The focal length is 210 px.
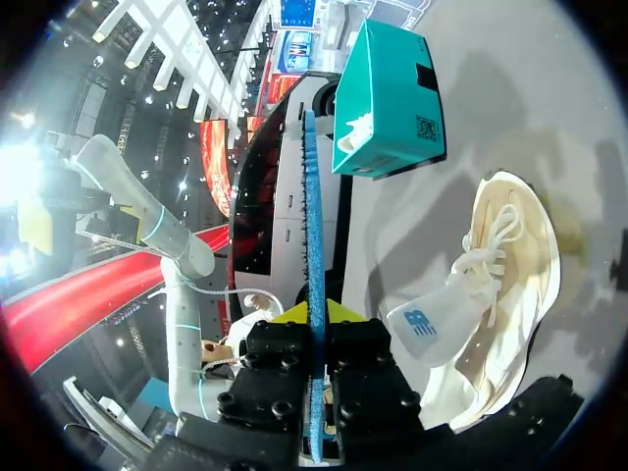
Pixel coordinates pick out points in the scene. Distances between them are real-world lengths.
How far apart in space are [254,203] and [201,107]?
5.097 m

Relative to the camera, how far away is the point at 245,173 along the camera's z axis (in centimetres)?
249.4

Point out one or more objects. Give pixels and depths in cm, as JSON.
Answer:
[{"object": "shoe tongue", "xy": [447, 299], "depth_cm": 13.1}]

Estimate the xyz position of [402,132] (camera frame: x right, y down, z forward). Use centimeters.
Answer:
(13.1, -14.4, 28.0)

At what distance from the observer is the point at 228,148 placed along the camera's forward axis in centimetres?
564.8

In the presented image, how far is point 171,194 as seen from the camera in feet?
15.838

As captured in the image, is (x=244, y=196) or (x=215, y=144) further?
(x=215, y=144)

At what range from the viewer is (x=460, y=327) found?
113 millimetres

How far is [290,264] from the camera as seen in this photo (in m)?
2.570

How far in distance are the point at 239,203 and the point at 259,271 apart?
919 mm

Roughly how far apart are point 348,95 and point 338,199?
2.054m

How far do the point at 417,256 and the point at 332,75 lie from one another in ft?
9.930

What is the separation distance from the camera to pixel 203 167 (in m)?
5.589

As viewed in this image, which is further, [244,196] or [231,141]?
[231,141]

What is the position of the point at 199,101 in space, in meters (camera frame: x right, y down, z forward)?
(-3.704, -3.898, 4.871)

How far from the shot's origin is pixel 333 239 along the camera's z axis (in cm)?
267.1

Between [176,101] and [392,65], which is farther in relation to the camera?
[176,101]

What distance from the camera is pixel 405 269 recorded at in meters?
0.420
